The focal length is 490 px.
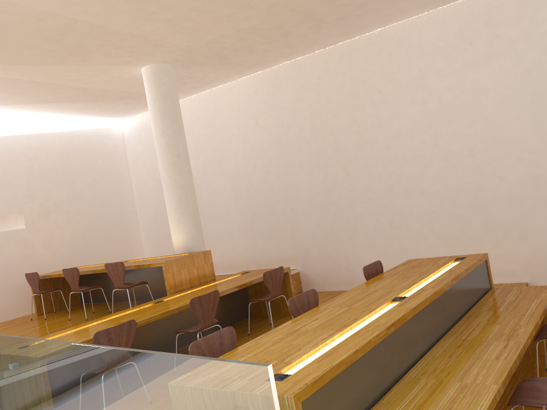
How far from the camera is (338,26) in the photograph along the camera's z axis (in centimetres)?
609

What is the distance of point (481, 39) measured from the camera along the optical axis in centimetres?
566

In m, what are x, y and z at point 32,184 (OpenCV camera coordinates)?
(-4.04, -0.34, 8.19)

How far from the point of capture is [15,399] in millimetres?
3732

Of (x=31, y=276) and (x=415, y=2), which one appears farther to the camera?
(x=31, y=276)

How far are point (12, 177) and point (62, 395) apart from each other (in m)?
5.84

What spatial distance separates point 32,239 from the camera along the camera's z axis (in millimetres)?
8065

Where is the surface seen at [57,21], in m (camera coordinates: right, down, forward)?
(-2.20, -1.87, 4.97)

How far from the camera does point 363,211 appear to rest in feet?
22.3

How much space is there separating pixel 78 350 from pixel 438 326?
7.67ft

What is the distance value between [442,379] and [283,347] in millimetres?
871

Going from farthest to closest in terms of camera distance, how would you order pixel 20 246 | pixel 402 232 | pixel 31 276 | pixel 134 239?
pixel 134 239 > pixel 20 246 > pixel 31 276 > pixel 402 232

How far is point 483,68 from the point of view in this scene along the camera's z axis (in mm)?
5684

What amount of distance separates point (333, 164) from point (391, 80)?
54.6 inches

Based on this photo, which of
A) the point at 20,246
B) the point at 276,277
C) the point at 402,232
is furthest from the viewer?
the point at 20,246

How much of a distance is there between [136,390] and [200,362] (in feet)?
2.01

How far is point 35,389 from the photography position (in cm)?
345

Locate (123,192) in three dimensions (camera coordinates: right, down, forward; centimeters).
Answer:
(-294, -24, 959)

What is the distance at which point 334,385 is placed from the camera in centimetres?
225

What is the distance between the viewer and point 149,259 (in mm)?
6408

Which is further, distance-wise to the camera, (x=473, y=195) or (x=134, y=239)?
(x=134, y=239)

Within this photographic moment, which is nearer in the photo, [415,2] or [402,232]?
[415,2]

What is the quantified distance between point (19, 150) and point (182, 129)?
331cm
